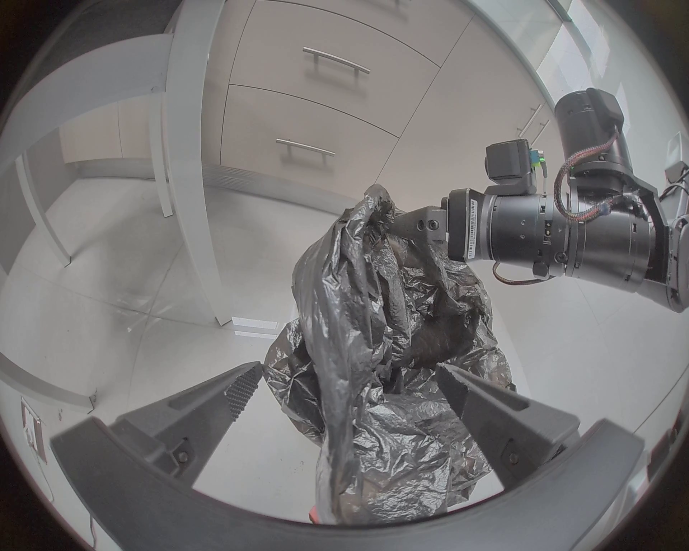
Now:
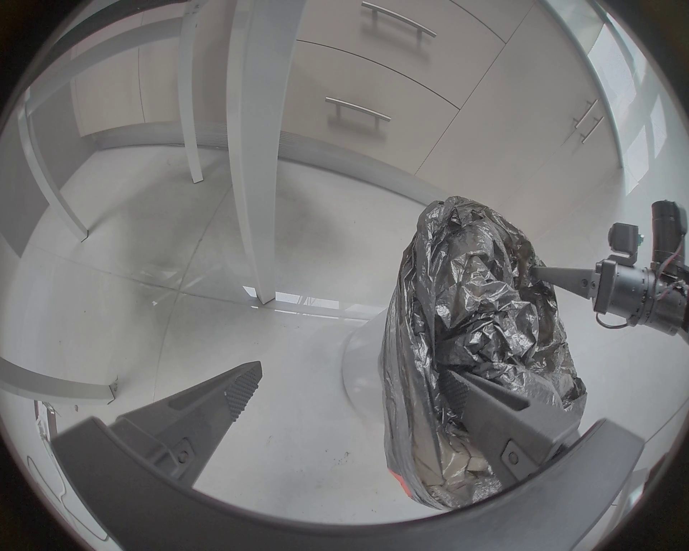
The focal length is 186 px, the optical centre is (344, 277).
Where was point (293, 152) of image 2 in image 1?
[253, 187]
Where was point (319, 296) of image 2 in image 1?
[272, 317]
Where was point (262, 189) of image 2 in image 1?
[201, 234]
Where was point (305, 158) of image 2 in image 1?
[264, 192]
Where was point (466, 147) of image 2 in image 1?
[409, 172]
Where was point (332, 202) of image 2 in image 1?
[287, 232]
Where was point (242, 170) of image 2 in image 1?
[184, 223]
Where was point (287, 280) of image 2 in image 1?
[243, 304]
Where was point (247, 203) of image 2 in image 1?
[191, 245]
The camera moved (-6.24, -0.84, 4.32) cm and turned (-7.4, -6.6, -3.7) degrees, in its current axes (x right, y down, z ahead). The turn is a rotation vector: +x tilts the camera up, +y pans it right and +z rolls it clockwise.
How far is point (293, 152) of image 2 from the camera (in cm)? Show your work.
Same point in image 1: (253, 187)
Lens distortion: too large to triangulate
Estimated depth ≈ 49.0 cm
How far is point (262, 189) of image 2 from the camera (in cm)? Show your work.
Same point in image 1: (201, 234)
Lens distortion: too large to triangulate
Estimated depth ≈ 12.1 cm
